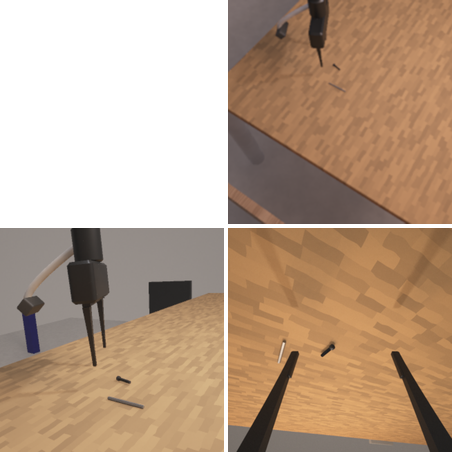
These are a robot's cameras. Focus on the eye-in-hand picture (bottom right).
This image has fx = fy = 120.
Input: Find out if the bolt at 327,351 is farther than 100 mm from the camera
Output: Yes
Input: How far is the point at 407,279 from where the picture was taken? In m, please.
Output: I'd say 0.128 m.
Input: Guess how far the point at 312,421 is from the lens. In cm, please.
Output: 56.9 cm from the camera.
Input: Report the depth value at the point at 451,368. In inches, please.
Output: Somewhere near 9.7 in.
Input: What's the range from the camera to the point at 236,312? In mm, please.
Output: Around 161 mm.
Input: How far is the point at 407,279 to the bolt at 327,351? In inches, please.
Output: approx 5.6 in
